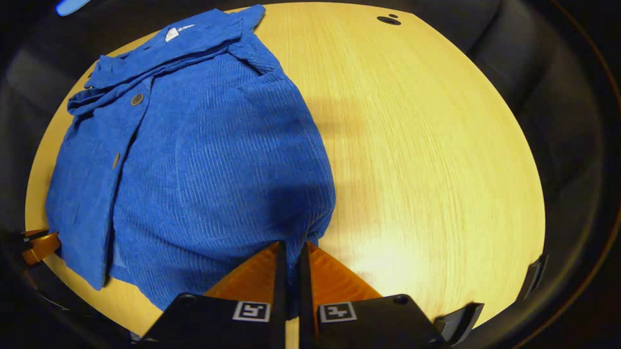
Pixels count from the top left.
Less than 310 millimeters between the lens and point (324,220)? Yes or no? yes
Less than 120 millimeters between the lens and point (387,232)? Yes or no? no
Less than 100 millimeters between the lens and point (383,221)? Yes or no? no
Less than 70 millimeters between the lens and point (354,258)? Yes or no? no
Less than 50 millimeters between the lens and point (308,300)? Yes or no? no
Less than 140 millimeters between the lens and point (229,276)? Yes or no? yes
